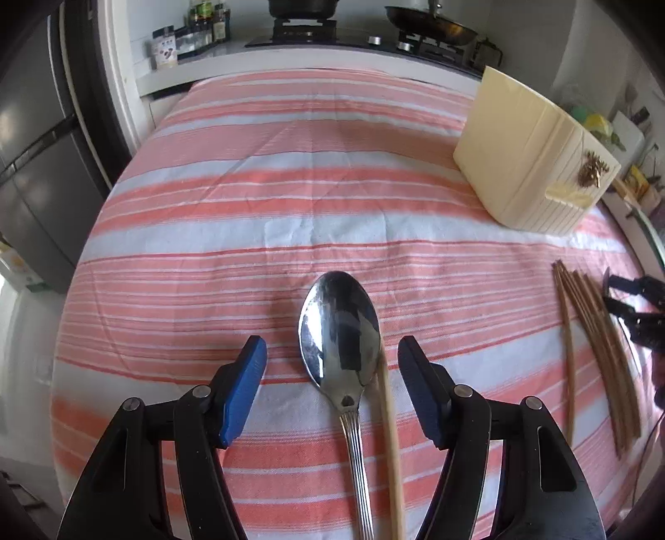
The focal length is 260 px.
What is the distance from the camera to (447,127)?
30.0cm

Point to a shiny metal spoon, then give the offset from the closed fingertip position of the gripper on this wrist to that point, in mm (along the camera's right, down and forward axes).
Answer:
[339,332], offset (4, -8, -15)

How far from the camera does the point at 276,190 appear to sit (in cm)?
18.3

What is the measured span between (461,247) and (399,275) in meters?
0.061

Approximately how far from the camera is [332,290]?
4.85 inches

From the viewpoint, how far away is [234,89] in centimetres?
32.3

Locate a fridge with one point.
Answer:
(33, 166)

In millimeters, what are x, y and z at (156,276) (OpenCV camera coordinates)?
(-110, 1, 136)

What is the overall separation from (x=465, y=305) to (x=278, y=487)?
0.147 m

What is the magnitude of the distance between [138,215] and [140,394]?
0.139 m

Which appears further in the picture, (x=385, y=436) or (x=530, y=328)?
(x=530, y=328)

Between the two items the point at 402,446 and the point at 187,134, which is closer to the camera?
the point at 402,446

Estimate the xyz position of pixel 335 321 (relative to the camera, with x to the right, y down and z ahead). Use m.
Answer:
(0.002, 0.022, 0.117)

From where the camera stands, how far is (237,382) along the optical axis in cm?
8.2

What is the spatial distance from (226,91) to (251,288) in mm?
381

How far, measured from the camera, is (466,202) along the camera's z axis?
20.2 centimetres

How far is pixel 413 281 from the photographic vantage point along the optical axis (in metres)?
0.151

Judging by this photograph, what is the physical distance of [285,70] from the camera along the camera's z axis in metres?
0.394

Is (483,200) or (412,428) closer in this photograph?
(412,428)
